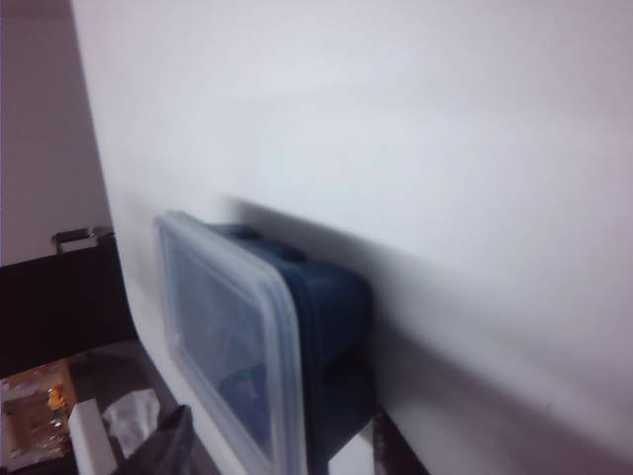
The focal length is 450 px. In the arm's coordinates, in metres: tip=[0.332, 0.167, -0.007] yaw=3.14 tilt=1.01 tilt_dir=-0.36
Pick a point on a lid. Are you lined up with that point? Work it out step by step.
Lid: pixel (223, 337)
Spot straight below the gripper: (435, 353)
Error right in the image ≈ -0.058 m
Error up in the image ≈ -0.010 m (as if seen from straight overhead; perspective puts the point's pixel above the landing spot)
Image right, in the arm's axes = (cos(yaw), sin(yaw)) = (cos(3.14), sin(3.14)) = (-1.000, 0.002)
Image up, in the arm's axes = (-sin(yaw), cos(yaw)) = (-0.002, -1.000)
Move = error right * image right + error up * image up = -0.058 * (-1.000, 0.002) + (-0.010) * (-0.002, -1.000) = (0.058, 0.010) m
Target = tip + move = (0.332, 0.167) + (0.058, 0.010) = (0.390, 0.177) m
Length of the move = sqrt(0.058^2 + 0.010^2) = 0.059 m
Lined up (within 0.02 m)? 0.059 >= 0.02, so no
